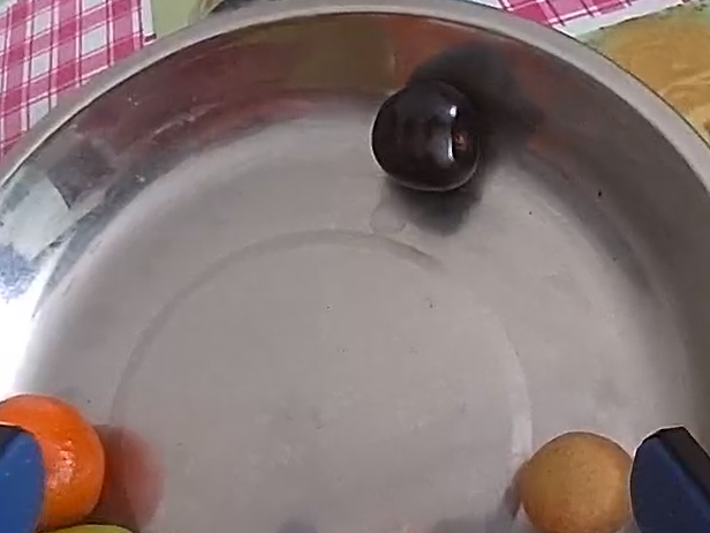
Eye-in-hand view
**narrower than 4 cm, the dark cherry at (424,134)?
A: Yes
B: No**
A

